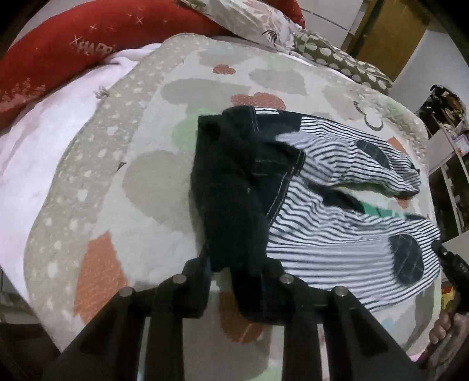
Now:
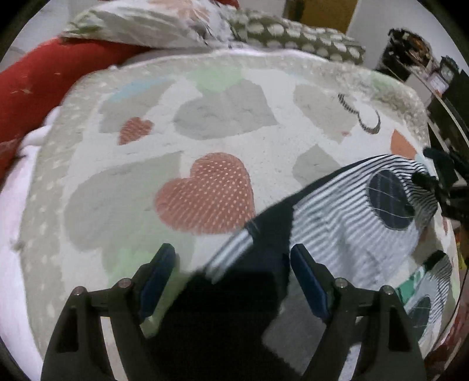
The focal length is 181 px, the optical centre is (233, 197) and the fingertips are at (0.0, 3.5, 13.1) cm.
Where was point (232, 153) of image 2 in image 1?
[279, 97]
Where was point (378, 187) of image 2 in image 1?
[366, 147]
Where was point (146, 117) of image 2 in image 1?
[231, 67]
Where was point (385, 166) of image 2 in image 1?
[375, 142]
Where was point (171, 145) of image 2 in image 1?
[245, 83]
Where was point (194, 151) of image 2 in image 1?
[258, 89]
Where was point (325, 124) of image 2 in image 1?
[338, 109]
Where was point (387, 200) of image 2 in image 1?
[370, 154]
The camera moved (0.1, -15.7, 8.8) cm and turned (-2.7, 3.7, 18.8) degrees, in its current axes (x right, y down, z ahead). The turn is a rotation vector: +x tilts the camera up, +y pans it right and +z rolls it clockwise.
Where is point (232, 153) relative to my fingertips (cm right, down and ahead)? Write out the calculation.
In image 1: (279, 97)
Lens distortion: too large to triangulate
Estimated depth ~ 17.9 cm
Right of the camera = (x - centre x) * depth / focal length = (232 - 233) * 17.9 / 181 = -0.1 cm
Down from the camera = (y - centre y) * depth / focal length = (153 - 197) * 17.9 / 181 = -4.4 cm
From the fingertips = (right, down, depth) - fingertips = (-0.1, -4.4, 17.9) - (0.0, 3.5, 13.1) = (-0.1, -7.9, 4.8) cm
Between the fingers? no
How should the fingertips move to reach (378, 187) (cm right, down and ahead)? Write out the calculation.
In image 1: (366, 147)
Lens distortion: too large to triangulate
Estimated depth ~ 16.6 cm
Right of the camera ~ 17.7 cm
Down from the camera ~ -1.2 cm
From the fingertips = (right, down, depth) - fingertips = (17.7, -1.2, 16.6) - (0.0, 3.5, 13.1) = (17.7, -4.7, 3.5) cm
Between the fingers? no
